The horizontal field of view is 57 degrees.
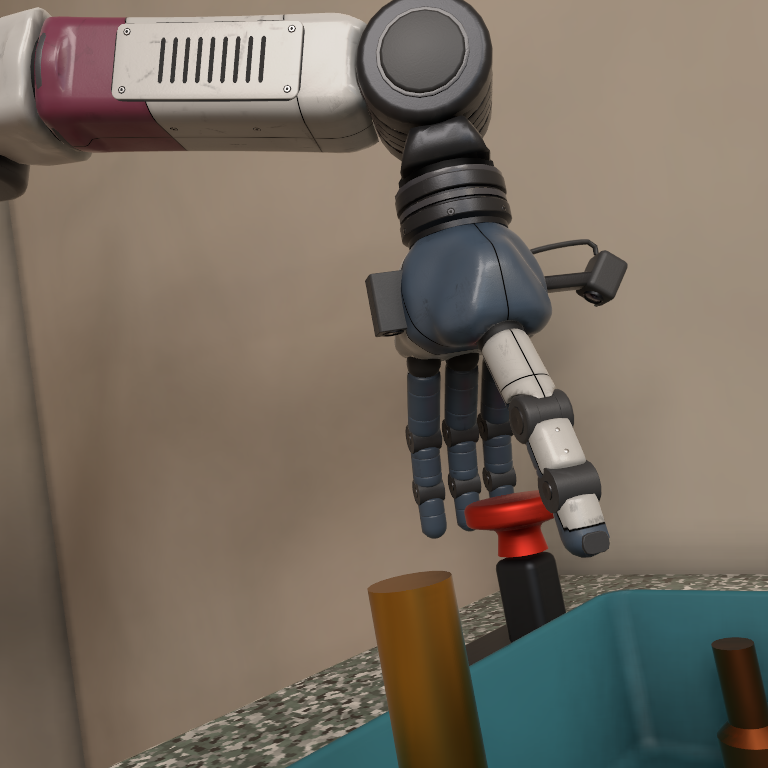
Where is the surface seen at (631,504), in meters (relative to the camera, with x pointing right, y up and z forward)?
(0.187, -0.091, 0.534)

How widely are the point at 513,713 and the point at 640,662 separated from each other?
7.0 centimetres

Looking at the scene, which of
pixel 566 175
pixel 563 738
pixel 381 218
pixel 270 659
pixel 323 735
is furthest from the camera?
pixel 270 659

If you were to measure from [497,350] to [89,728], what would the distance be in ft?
4.402

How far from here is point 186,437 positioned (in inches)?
39.42

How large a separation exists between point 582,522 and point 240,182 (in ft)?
2.315

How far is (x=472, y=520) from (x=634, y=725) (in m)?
0.124

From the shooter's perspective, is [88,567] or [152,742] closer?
[152,742]

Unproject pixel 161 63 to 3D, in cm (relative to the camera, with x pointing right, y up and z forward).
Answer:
(-11.9, 17.2, 37.9)

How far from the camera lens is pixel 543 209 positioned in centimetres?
57.1

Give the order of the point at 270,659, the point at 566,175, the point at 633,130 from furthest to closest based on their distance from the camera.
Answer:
the point at 270,659 → the point at 566,175 → the point at 633,130

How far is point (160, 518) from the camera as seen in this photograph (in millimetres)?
1072

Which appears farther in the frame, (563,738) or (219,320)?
(219,320)

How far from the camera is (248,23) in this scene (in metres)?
0.373

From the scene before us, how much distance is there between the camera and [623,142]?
520mm

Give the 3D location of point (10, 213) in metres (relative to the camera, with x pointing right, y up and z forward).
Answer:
(-0.768, 0.351, 1.455)

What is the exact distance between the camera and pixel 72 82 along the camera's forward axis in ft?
1.267

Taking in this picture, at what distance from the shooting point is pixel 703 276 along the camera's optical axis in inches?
19.13

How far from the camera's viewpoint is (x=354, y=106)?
0.366 m

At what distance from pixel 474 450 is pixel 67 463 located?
110.9 centimetres

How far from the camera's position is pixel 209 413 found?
3.128 feet

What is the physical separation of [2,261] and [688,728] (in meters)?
1.517

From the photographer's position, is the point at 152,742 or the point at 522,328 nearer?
the point at 522,328
